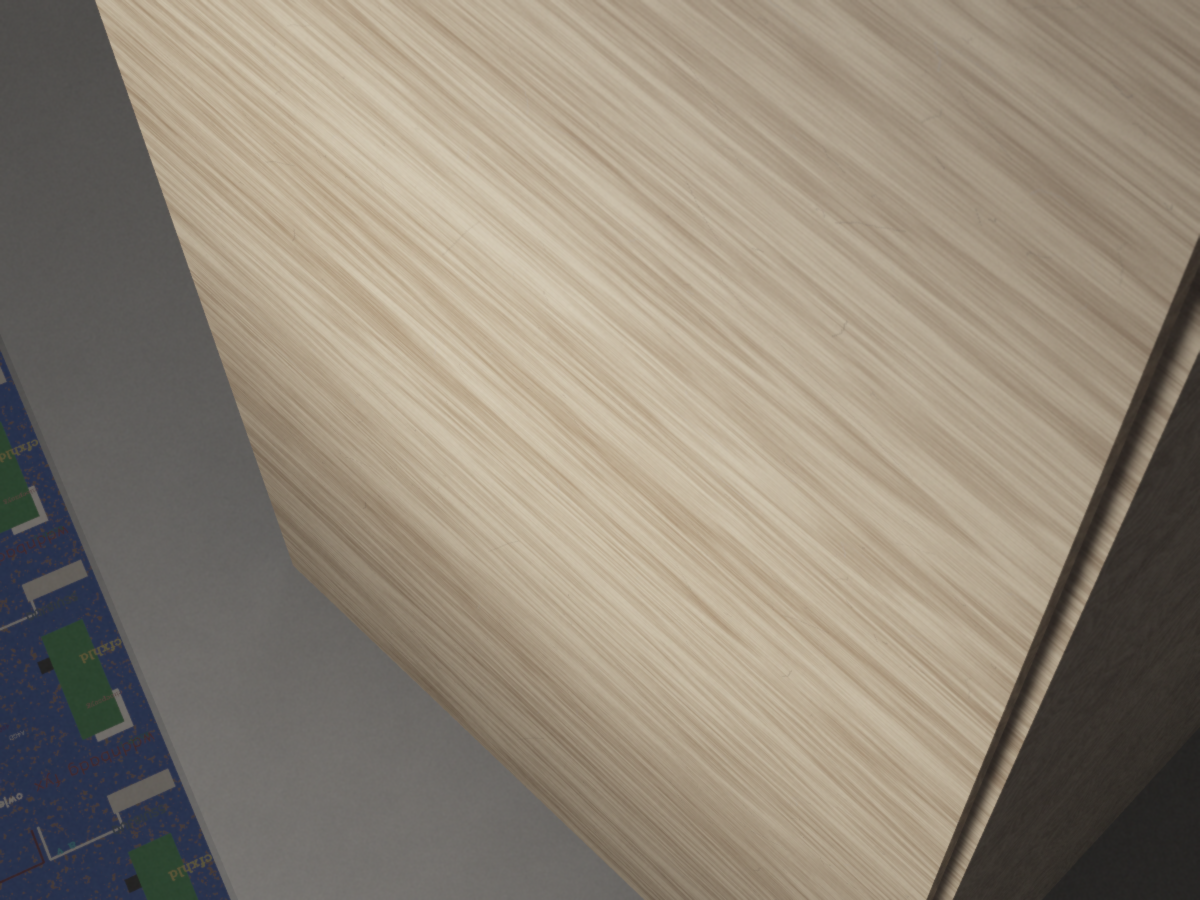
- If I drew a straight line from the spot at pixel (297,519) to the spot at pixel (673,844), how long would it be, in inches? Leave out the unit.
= 5.9
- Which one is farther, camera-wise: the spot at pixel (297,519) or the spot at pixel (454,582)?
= spot at pixel (297,519)
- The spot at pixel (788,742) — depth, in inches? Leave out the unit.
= 18.5
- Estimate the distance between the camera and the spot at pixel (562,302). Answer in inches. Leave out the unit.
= 15.4
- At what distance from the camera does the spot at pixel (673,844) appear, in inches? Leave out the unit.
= 24.0
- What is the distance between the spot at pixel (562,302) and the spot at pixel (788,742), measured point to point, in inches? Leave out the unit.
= 4.8
